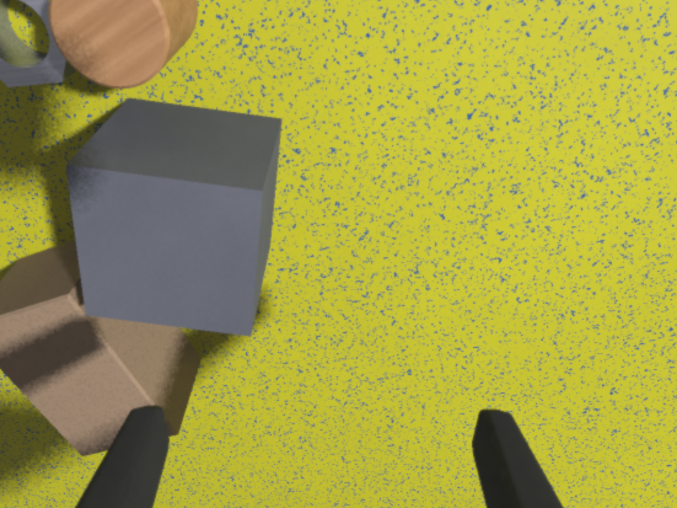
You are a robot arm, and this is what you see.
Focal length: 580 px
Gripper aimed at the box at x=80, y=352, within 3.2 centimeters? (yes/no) no
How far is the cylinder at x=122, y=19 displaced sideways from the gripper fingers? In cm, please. left by 4 centimeters
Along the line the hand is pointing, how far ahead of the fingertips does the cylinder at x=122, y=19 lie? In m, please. about 0.06 meters
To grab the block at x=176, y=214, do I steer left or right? left
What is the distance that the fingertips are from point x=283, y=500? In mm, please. about 181 millimeters
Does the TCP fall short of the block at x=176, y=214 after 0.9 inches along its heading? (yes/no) yes
